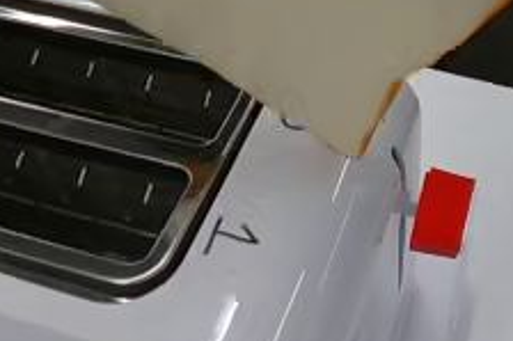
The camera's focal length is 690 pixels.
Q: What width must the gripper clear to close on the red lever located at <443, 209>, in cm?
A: 1.9 cm
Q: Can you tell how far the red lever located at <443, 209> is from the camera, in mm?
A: 265 mm
